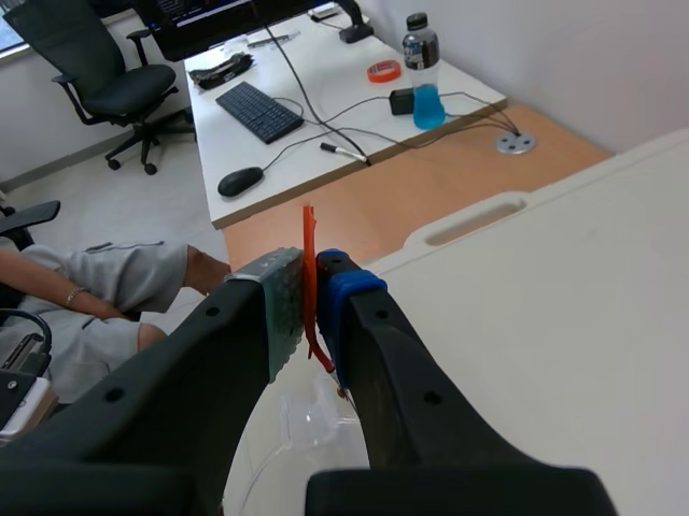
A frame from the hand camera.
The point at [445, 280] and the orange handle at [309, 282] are 25 cm apart.
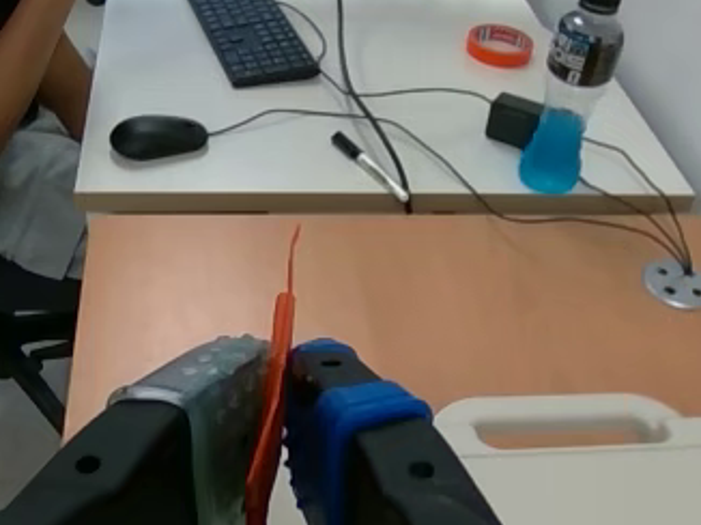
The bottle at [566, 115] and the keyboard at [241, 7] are 51 cm apart.
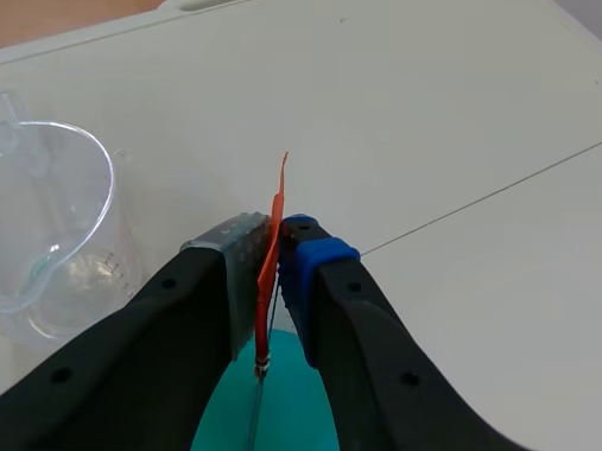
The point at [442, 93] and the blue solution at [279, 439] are 28 cm apart.
